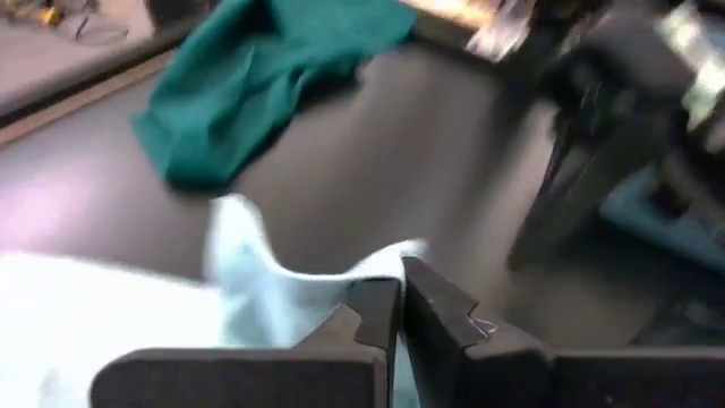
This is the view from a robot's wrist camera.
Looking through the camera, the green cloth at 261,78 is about 36.9 centimetres away.
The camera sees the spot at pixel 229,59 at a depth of 39.3 centimetres.
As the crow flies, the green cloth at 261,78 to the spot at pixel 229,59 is 5.6 centimetres.
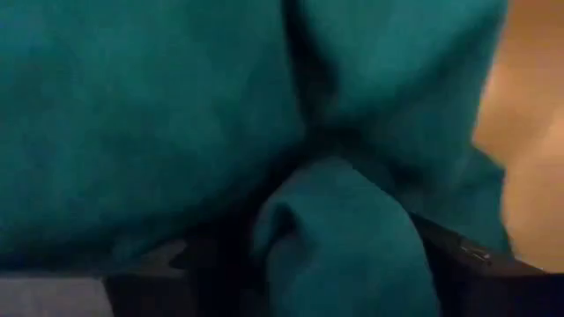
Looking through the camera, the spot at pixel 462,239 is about 7.1 centimetres away.
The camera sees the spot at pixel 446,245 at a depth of 6.7 centimetres.
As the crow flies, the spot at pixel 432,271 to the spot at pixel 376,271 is 1.4 centimetres.
